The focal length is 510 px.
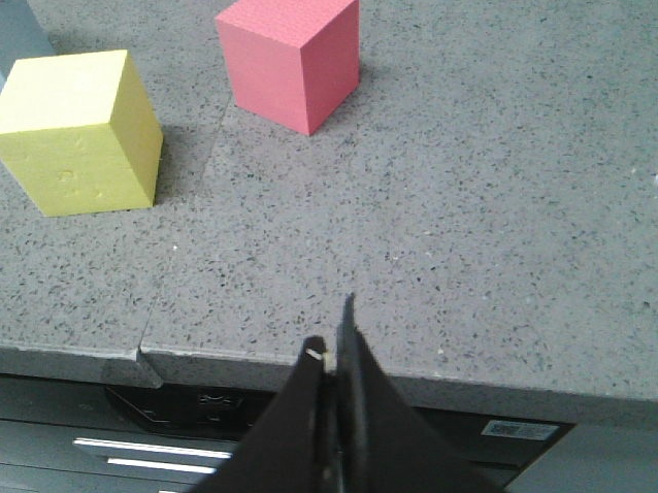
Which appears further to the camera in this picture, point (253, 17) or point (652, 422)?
point (253, 17)

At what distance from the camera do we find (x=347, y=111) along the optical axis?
0.327 metres

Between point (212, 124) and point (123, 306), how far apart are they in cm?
13.5

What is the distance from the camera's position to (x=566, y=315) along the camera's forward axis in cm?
23.8

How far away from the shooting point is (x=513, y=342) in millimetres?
231

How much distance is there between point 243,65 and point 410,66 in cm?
12.1

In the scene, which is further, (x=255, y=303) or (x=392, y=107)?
(x=392, y=107)

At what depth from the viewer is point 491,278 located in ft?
0.822

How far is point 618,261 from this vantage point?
0.254m

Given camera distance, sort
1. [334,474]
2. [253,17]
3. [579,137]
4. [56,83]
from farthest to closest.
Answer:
1. [579,137]
2. [253,17]
3. [56,83]
4. [334,474]

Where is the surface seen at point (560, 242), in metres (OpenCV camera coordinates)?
(0.118, -0.002, 0.261)

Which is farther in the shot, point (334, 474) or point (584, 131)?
point (584, 131)

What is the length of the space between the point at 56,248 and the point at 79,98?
0.081 meters

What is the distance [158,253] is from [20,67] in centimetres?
12.0

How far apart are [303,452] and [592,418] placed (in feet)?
0.700

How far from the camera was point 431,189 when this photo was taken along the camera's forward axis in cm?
28.6

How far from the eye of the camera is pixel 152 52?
376 millimetres

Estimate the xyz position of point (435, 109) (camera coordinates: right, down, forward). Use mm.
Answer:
(68, -88, 325)

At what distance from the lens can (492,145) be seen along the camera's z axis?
30.4 centimetres

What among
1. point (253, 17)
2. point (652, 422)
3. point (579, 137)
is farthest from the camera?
point (579, 137)

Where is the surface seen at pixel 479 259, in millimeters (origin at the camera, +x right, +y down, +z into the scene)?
(76, 6, 257)

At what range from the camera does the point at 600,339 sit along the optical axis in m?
0.230

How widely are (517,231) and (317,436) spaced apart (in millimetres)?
217
